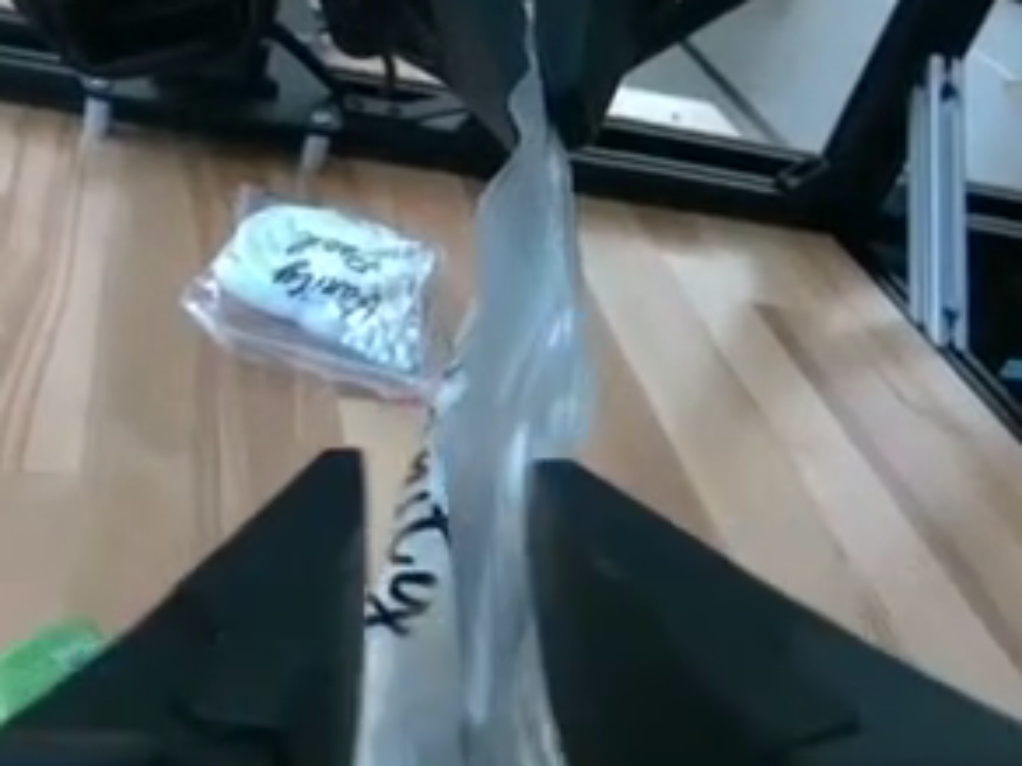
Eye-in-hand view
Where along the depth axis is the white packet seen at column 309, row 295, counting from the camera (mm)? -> 436 millimetres
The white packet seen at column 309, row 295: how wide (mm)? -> 86 millimetres
